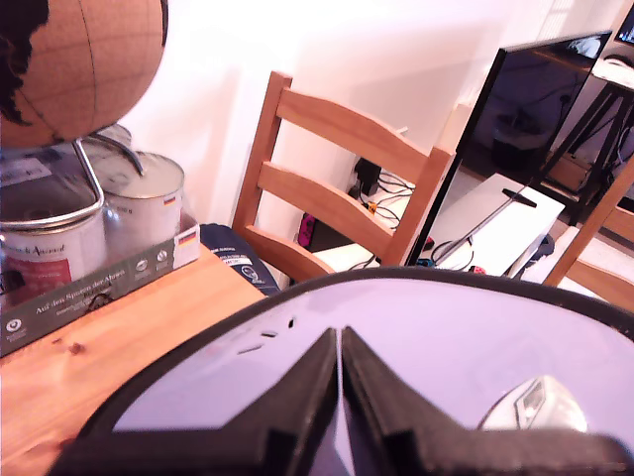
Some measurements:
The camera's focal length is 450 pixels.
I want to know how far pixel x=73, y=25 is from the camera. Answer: The camera is separated from pixel x=73, y=25 by 32.9 cm.
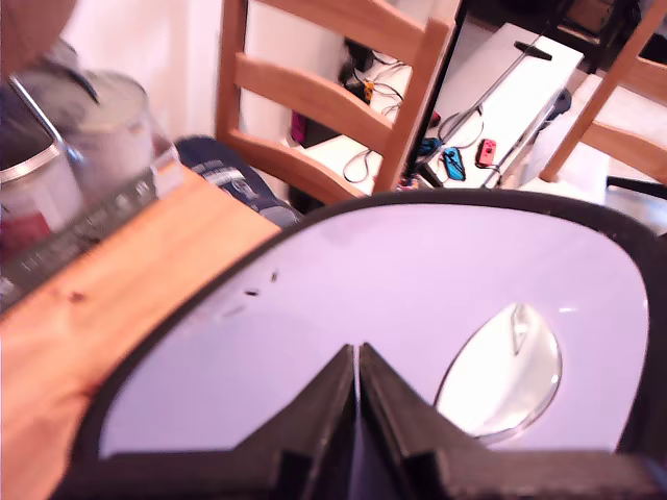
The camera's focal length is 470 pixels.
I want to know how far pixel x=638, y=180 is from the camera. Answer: The camera is separated from pixel x=638, y=180 by 194.3 cm.
